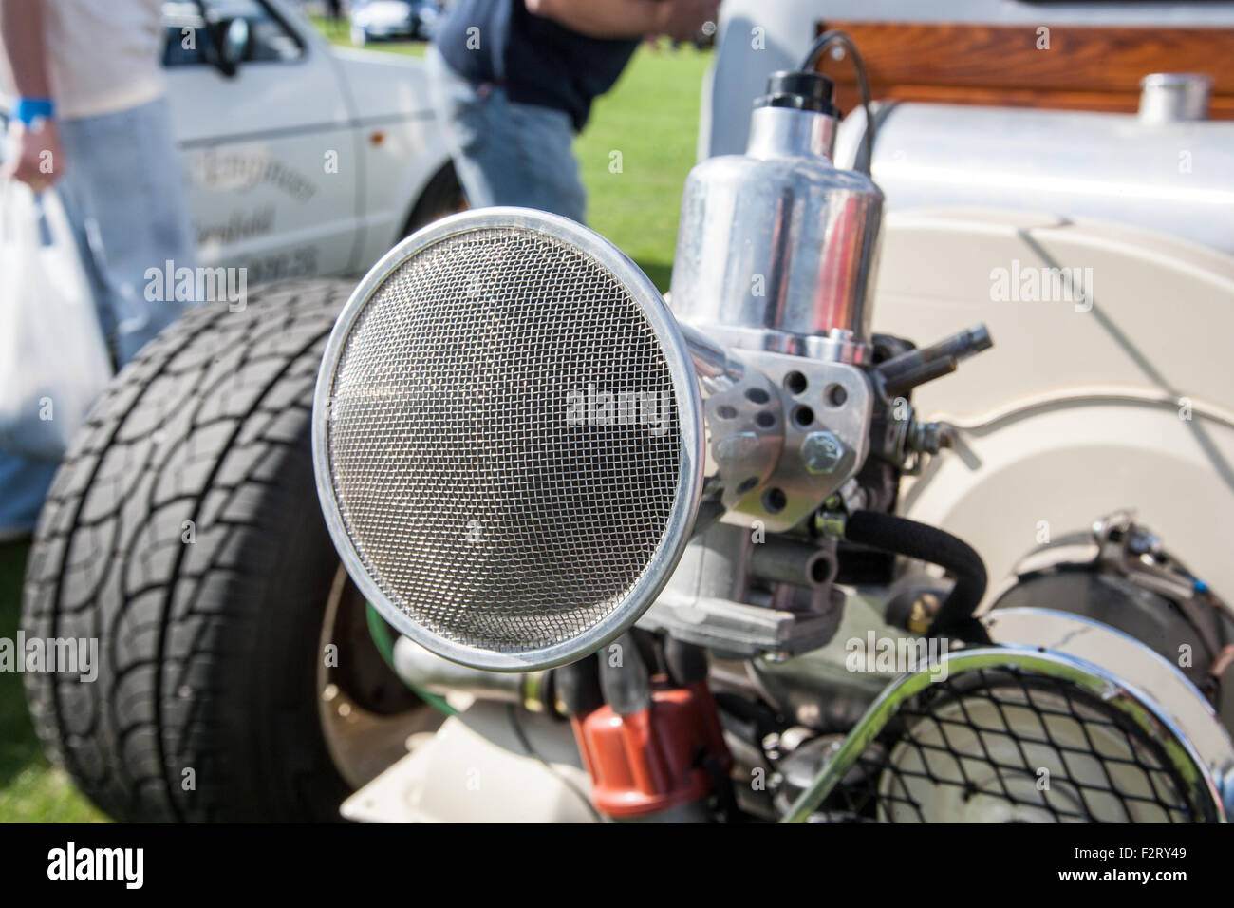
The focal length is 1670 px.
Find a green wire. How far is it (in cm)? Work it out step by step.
Position in the image: (387, 657)
Edges: (364, 604), (443, 714)
Size in the image = √((443 − 364)² + (714 − 604)²) = 135 px
Actual size ≈ 7.3 cm
Depth = focal length × actual size / size in the image = 1670 × 7.3 / 135 = 90.3 cm
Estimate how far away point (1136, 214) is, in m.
0.84
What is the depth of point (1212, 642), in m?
0.75
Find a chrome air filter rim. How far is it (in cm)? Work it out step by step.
Position in the image: (682, 404)
Edges: (501, 208), (546, 668)
Size in the image = √((546 − 501)² + (668 − 208)²) = 462 px
Actual size ≈ 16.0 cm
Depth = focal length × actual size / size in the image = 1670 × 16.0 / 462 = 57.8 cm
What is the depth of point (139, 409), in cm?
91.4
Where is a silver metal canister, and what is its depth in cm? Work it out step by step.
Position in the image: (780, 234)
Edges: (775, 349), (790, 73)
Size in the image = √((790 − 775)² + (349 − 73)²) = 276 px
Actual size ≈ 11.0 cm
Depth = focal length × actual size / size in the image = 1670 × 11.0 / 276 = 66.6 cm
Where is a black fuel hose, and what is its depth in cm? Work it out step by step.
Position in the image: (936, 555)
Edges: (859, 510), (987, 636)
Size in the image = √((987 − 859)² + (636 − 510)²) = 180 px
Actual size ≈ 7.4 cm
Depth = focal length × actual size / size in the image = 1670 × 7.4 / 180 = 68.7 cm
